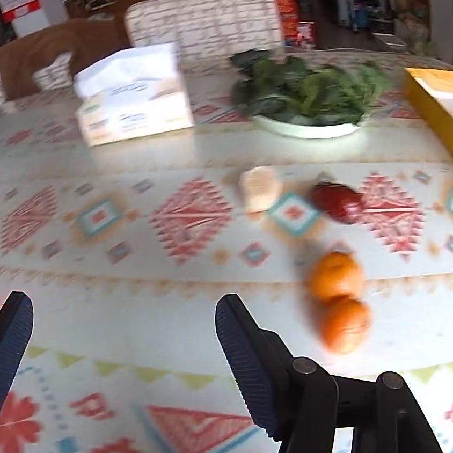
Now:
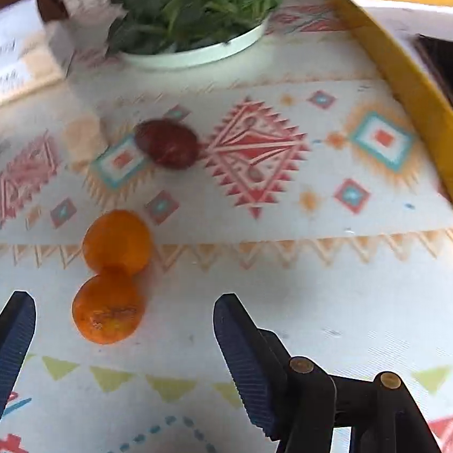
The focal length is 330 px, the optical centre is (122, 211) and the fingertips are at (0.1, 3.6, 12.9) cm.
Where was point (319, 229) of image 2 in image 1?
[441, 267]
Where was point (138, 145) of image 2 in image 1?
[307, 201]
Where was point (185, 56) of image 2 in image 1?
[319, 129]
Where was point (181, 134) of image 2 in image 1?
[355, 196]
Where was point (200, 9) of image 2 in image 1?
[336, 91]
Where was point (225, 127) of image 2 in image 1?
[365, 193]
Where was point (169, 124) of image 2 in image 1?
[344, 187]
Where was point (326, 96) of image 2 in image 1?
[424, 175]
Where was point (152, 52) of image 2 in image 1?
[286, 120]
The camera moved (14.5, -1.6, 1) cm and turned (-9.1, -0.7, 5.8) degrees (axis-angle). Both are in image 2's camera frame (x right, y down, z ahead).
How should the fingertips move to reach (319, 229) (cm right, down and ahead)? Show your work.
Match in image 1: (441, 267)
Lens distortion: too large to triangulate
Depth by eye ≈ 14.8 cm
Right of the camera ≈ 10.1 cm
Down from the camera ≈ 0.9 cm
Offset = (right, down, depth) - fingertips = (10.1, 0.9, 14.8) - (0.1, 3.6, 12.9) = (10.0, -2.7, 1.9) cm
Between the fingers? no
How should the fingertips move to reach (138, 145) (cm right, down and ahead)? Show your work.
Match in image 1: (307, 201)
Lens distortion: too large to triangulate
Depth by eye ≈ 21.9 cm
Right of the camera = (x - centre x) * depth / focal length = (138 - 122) * 21.9 / 330 = 1.1 cm
Down from the camera = (y - centre y) * depth / focal length = (145 - 211) * 21.9 / 330 = -4.4 cm
Offset = (right, down, depth) - fingertips = (1.1, -4.4, 21.9) - (0.1, 3.6, 12.9) = (1.0, -8.0, 9.0) cm
Between the fingers? no
